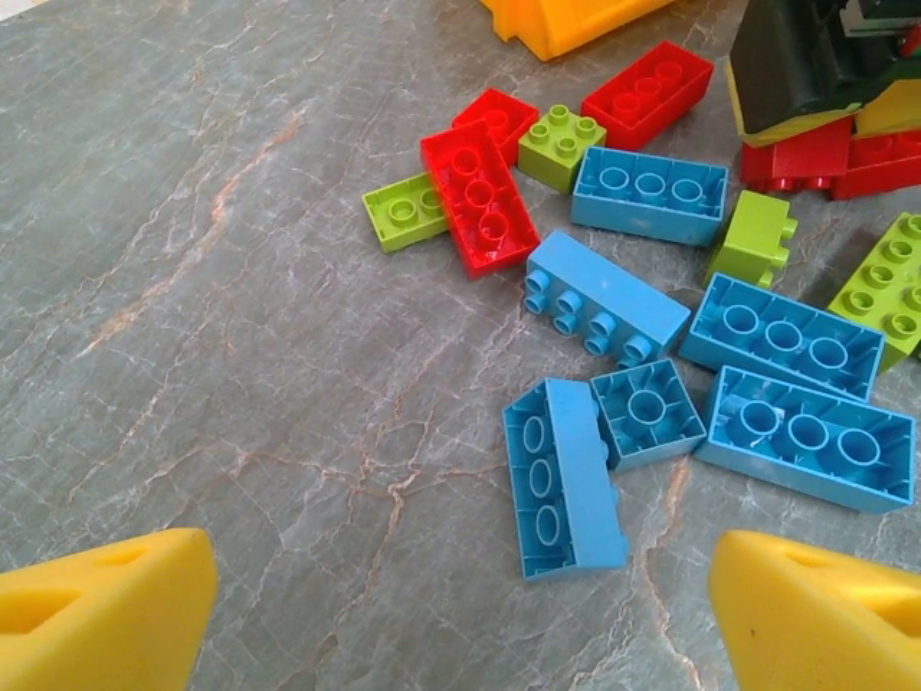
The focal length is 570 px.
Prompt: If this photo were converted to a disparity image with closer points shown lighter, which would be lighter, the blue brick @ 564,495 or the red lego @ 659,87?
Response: The blue brick.

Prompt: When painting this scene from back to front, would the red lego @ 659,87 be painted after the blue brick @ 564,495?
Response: No.

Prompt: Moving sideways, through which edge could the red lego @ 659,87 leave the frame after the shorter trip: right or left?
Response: Right.

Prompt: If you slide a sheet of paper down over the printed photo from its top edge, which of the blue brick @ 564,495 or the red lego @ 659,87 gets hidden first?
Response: The red lego.

